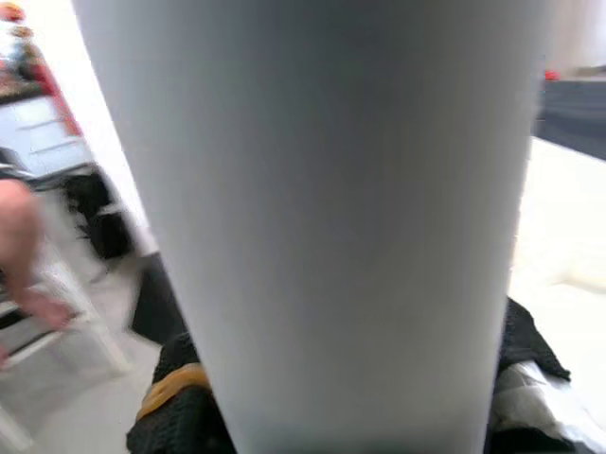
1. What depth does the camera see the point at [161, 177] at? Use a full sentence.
The point at [161, 177] appears at a camera distance of 6.1cm.
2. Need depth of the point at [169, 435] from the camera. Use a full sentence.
The distance from the camera to the point at [169, 435] is 6.5cm.
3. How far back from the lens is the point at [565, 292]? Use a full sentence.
The point at [565, 292] is at a depth of 26.0cm.
